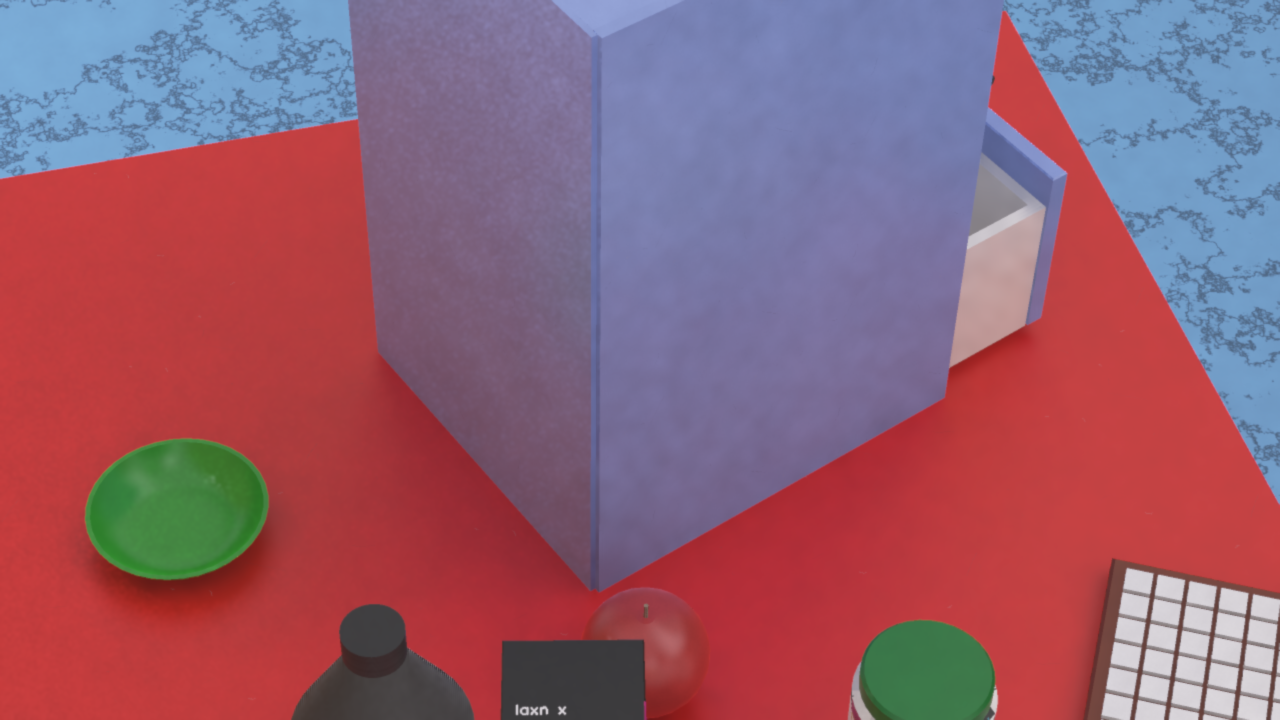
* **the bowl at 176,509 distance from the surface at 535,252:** 33 cm
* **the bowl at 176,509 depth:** 164 cm
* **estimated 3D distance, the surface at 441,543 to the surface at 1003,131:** 44 cm
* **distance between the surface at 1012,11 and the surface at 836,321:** 192 cm
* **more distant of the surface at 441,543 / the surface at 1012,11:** the surface at 1012,11
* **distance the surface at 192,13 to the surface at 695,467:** 197 cm
